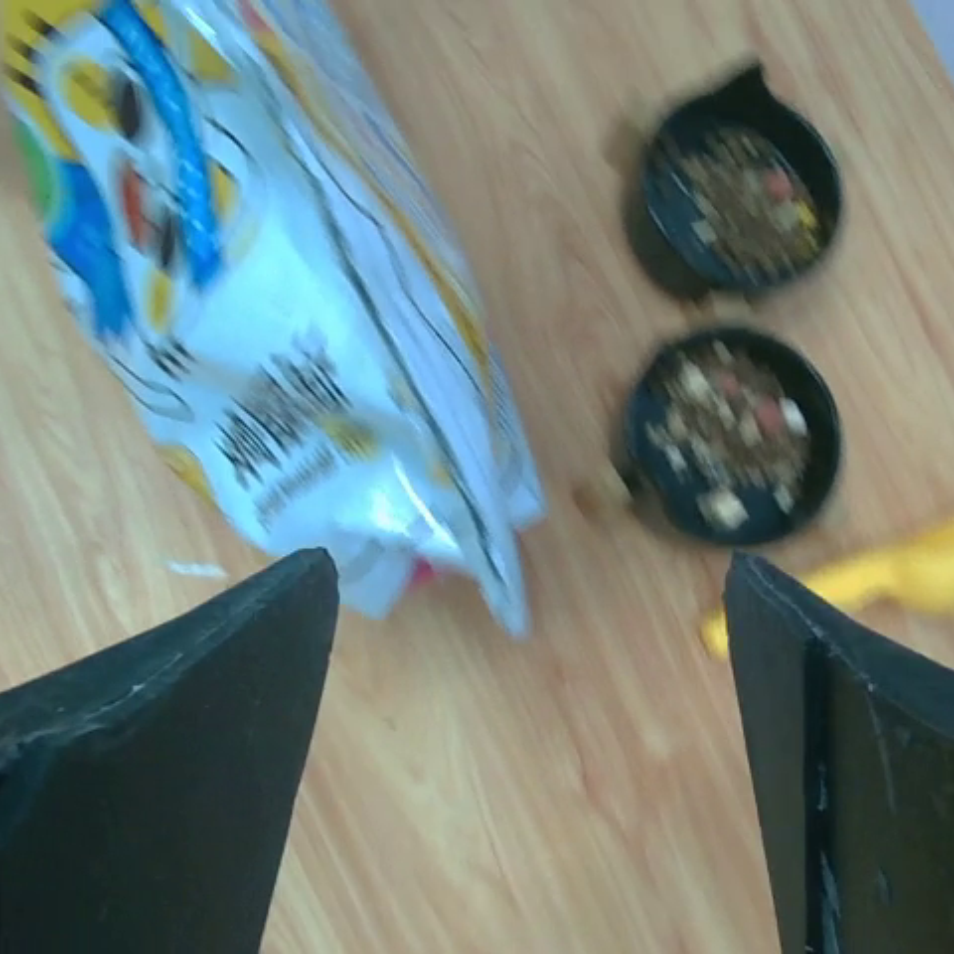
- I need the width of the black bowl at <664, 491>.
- The span of the black bowl at <664, 491> from edge to edge is 124 mm.
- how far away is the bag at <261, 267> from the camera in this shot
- By my estimate, the bag at <261, 267> is 241 mm from the camera.
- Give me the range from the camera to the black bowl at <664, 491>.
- Along the camera's viewing axis, the black bowl at <664, 491> is 472 mm out.
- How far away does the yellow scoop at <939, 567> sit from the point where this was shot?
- The yellow scoop at <939, 567> is at a depth of 474 mm.
